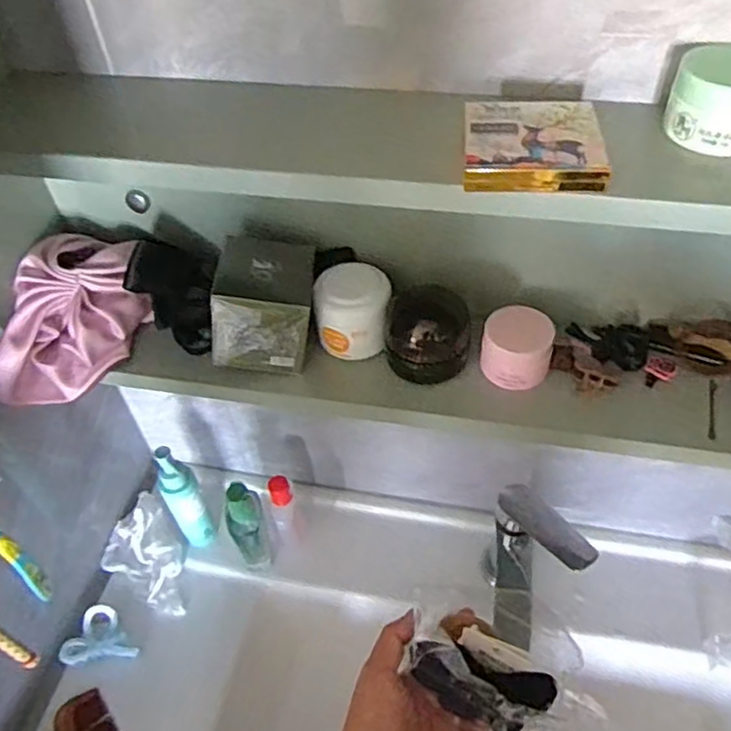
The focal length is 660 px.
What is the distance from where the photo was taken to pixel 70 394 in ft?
1.70

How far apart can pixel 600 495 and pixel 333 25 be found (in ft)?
1.76

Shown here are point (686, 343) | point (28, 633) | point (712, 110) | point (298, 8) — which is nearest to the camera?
point (712, 110)

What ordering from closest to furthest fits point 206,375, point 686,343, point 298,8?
point 298,8 < point 686,343 < point 206,375

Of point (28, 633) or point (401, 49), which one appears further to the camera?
point (28, 633)

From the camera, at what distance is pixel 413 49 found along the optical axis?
413 millimetres

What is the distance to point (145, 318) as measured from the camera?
21.24 inches

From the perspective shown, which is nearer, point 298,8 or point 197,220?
point 298,8

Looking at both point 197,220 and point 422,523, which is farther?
point 422,523

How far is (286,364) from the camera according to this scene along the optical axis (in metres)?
0.50

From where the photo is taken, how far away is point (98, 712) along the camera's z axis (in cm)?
66.4

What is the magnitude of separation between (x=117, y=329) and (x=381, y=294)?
0.683 feet

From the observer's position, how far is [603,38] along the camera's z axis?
1.267 feet

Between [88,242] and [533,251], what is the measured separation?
0.34 meters

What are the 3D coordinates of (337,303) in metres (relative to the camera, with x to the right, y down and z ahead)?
(-0.020, -0.044, 0.477)

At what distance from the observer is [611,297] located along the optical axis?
19.88 inches

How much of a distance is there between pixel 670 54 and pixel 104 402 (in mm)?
624

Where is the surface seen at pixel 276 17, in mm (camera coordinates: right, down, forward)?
(-56, -219, 420)

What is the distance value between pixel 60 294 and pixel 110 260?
4.5 centimetres

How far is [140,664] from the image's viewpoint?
0.70 metres

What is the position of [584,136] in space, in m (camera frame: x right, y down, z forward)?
(0.120, -0.125, 0.361)

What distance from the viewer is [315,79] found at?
0.44 metres

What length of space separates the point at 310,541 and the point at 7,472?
1.088ft
